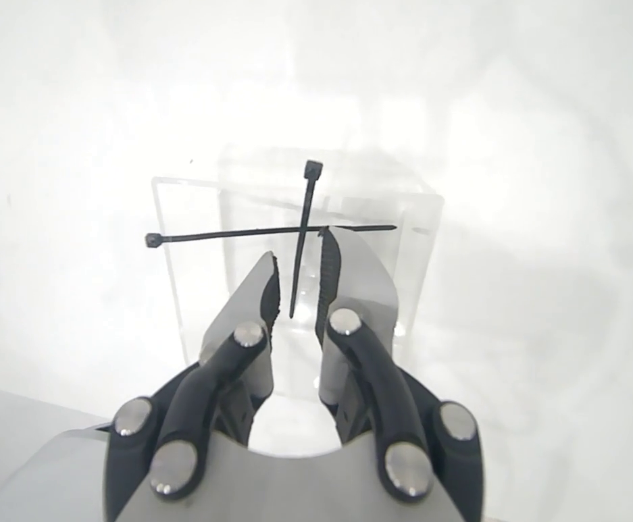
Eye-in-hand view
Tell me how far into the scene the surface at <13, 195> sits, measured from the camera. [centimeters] 16.4 centimeters.
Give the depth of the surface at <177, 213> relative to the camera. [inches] 5.8 inches.
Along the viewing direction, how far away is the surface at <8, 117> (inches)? 5.6 inches.
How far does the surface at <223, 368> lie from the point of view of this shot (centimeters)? 7.6 centimeters.
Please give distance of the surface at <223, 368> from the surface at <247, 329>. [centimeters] 1.1 centimeters.
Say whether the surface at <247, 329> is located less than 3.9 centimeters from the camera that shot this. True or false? False.
